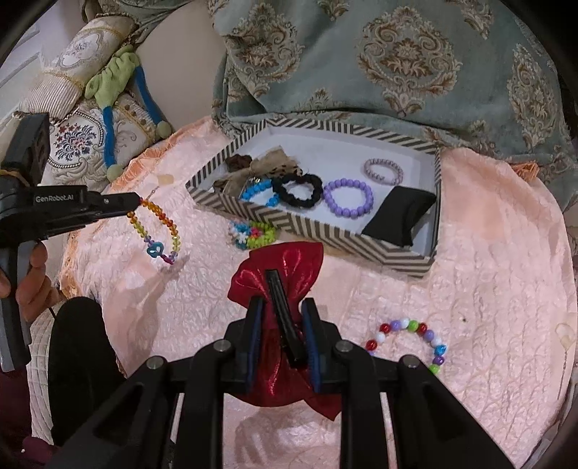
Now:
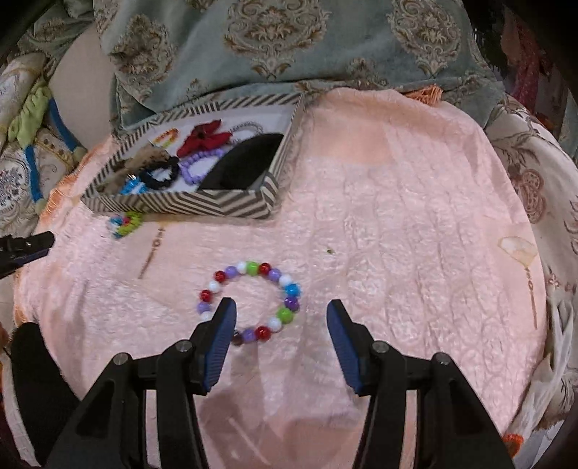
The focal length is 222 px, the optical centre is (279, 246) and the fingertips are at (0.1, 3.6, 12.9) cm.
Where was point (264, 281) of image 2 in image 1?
[418, 338]
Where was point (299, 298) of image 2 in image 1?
[442, 357]
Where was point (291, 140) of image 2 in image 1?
[440, 202]
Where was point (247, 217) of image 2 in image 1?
[403, 273]
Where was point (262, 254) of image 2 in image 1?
[418, 313]
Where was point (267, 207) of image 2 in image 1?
[427, 271]
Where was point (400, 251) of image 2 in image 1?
[504, 328]
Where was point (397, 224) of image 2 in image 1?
[505, 304]
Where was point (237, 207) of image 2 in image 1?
[402, 263]
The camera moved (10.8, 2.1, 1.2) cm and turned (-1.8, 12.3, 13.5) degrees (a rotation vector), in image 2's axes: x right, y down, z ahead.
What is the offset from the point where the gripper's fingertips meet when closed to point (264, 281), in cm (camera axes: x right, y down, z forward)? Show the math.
In image 1: (418, 338)
Lens distortion: too large to triangulate
Estimated depth ≈ 15.9 cm
Right of the camera = (x - centre x) × depth / focal length = (264 - 279) × 15.9 / 222 = -1.1 cm
Down from the camera = (y - centre y) × depth / focal length = (281 - 246) × 15.9 / 222 = 2.5 cm
From the fingertips = (right, down, depth) - fingertips = (-1.1, 2.5, 15.9) - (0.1, 3.6, 12.9) = (-1.2, -1.1, 3.0) cm
Between the fingers? no
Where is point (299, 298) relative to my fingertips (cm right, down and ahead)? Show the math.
In image 1: (442, 357)
Lens distortion: too large to triangulate
Estimated depth ≈ 14.7 cm
Right of the camera ≈ 1.4 cm
Down from the camera ≈ 3.6 cm
From the fingertips = (right, down, depth) - fingertips = (1.4, 3.6, 14.7) - (0.1, 3.6, 12.9) = (1.3, 0.0, 1.8) cm
Between the fingers? no
